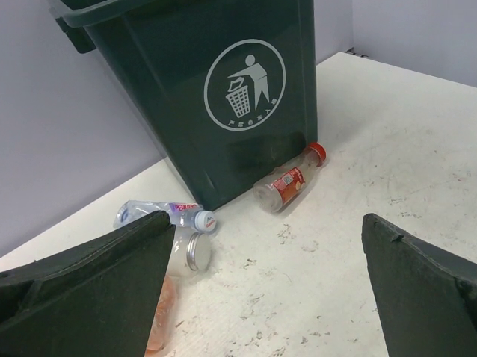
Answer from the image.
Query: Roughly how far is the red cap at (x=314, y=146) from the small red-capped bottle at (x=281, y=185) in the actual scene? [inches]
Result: 4.7 inches
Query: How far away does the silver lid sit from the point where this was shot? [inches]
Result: 17.7 inches
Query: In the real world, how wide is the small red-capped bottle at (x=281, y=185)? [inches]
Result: 1.9 inches
